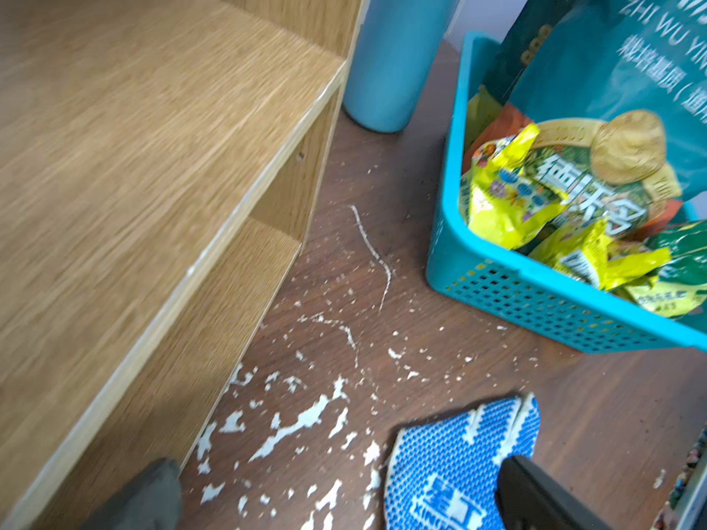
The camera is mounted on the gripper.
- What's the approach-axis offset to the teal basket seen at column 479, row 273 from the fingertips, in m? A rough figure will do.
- Still 0.19m.
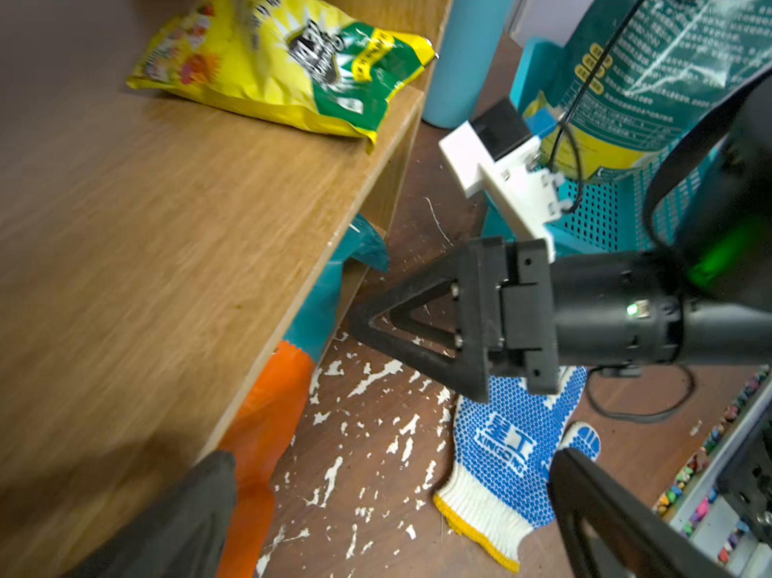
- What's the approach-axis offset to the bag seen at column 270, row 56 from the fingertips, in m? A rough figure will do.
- Still 0.14m.
